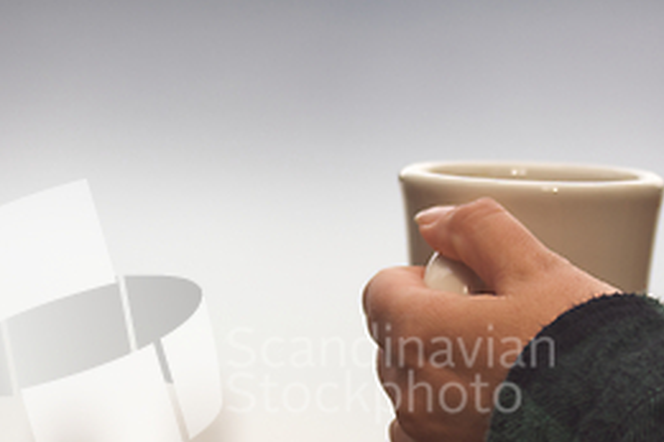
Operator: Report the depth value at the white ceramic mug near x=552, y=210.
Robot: Looks like 13.8in.
